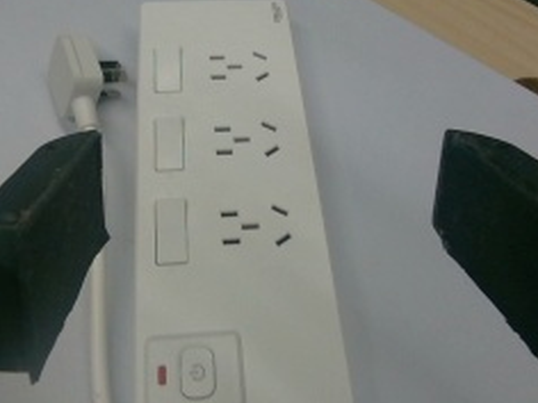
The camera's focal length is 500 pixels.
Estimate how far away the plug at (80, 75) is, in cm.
26.3
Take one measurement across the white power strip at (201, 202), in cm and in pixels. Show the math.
Physical size ≈ 8.3 cm
Opposite edges: (137, 202), (318, 202)
Size in pixels = 318 - 137 = 181 px
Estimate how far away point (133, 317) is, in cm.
20.3
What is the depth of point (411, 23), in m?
0.317
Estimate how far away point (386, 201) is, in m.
0.257
